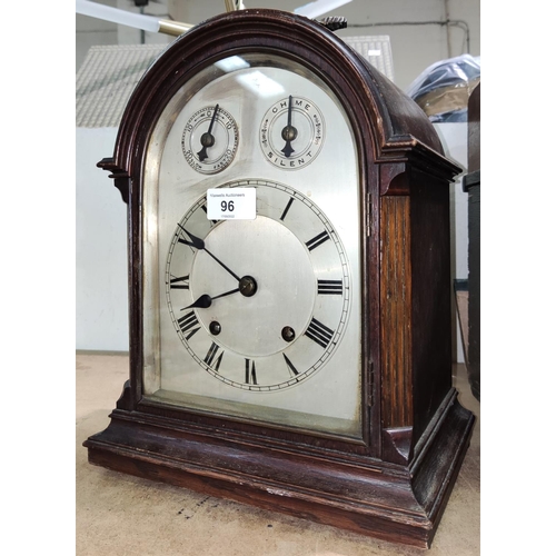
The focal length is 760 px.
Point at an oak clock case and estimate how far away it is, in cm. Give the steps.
Pixel: (285, 281)
Opposite edges: (245, 10), (329, 522)
Span in pixels = sqrt((329 - 245)^2 + (522 - 10)^2) = 519 px
Physical span: about 36.1 cm
Depth = focal length * physical span / span in pixels = 760 * 36.1 / 519 = 52.9 cm
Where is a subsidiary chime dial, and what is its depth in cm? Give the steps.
Pixel: (291, 132)
Opposite edges: (283, 168), (303, 97)
Span in pixels = sqrt((303 - 283)^2 + (168 - 97)^2) = 74 px
Physical span: about 5.1 cm
Depth = focal length * physical span / span in pixels = 760 * 5.1 / 74 = 52.4 cm
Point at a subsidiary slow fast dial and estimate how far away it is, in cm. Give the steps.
Pixel: (210, 139)
Opposite edges: (204, 172), (216, 105)
Span in pixels = sqrt((216 - 204)^2 + (172 - 105)^2) = 68 px
Physical span: about 5.0 cm
Depth = focal length * physical span / span in pixels = 760 * 5.0 / 68 = 55.9 cm
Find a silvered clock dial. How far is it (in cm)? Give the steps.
Pixel: (265, 264)
Opposite edges: (245, 53), (265, 420)
Span in pixels = sqrt((265 - 245)^2 + (420 - 53)^2) = 368 px
Physical span: about 26.0 cm
Depth = focal length * physical span / span in pixels = 760 * 26.0 / 368 = 53.7 cm
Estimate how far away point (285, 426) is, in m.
0.521
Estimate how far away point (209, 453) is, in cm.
53.2
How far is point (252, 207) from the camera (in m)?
0.540
